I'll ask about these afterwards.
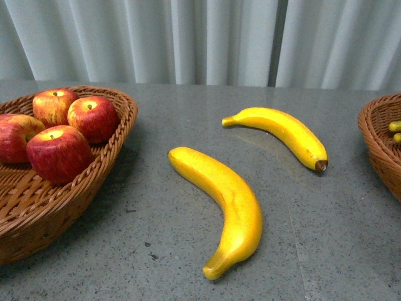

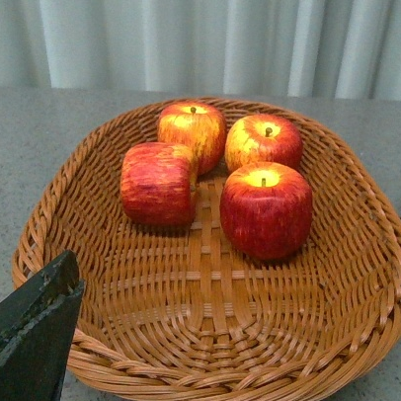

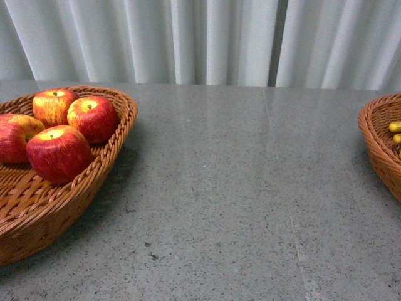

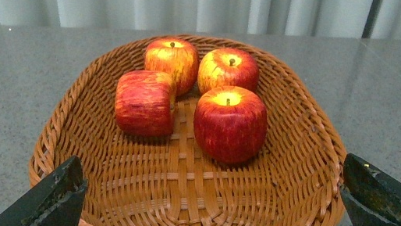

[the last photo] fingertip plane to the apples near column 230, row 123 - 0.135 metres
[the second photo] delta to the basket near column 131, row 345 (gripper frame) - 0.050 metres to the left, then 0.135 metres down, then 0.072 metres forward
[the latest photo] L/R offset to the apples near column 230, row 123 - 0.034 metres to the right
